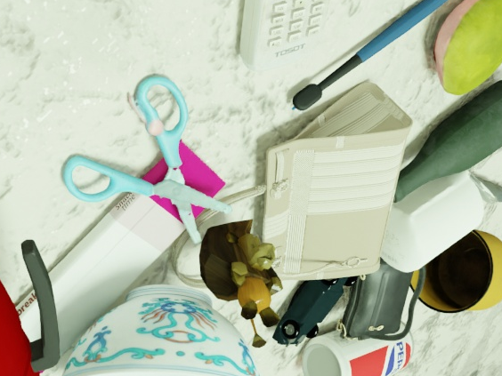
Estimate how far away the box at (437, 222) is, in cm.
81.5
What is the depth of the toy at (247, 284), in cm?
59.5
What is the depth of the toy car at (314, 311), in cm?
81.1
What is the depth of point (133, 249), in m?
0.568
